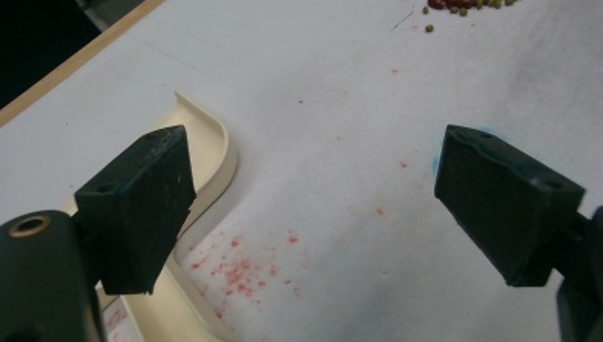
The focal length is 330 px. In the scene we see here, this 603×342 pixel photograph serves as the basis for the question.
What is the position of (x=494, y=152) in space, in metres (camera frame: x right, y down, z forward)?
(0.050, -0.005, 0.086)

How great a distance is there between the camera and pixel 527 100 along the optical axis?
17.3 centimetres

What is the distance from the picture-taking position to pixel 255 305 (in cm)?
15.7

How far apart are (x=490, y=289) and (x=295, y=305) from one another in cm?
8.1

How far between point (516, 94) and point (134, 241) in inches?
7.56

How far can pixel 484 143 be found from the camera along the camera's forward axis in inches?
3.62

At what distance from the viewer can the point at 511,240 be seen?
7.9 cm

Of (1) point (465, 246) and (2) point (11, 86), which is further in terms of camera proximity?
(2) point (11, 86)

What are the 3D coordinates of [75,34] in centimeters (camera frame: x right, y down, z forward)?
(-96.6, -58.5, 139.8)

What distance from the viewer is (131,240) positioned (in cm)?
7.3

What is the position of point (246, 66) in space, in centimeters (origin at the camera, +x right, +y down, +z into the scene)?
(-4.4, -8.3, 26.5)

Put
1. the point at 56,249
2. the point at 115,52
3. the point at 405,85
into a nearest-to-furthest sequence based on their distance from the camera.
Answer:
the point at 56,249 < the point at 405,85 < the point at 115,52

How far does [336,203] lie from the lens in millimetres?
174

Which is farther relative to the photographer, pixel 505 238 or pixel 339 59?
pixel 339 59

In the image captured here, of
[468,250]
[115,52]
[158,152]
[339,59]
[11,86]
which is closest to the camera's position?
[158,152]

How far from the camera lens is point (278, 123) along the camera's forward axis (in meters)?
0.218

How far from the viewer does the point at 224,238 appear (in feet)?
0.597

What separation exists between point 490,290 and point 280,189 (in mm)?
110

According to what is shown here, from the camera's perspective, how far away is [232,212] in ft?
0.624

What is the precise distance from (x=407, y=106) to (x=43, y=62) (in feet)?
5.665

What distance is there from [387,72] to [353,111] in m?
0.036

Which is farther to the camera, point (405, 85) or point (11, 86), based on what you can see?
point (11, 86)

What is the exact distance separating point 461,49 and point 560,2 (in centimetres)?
6.5
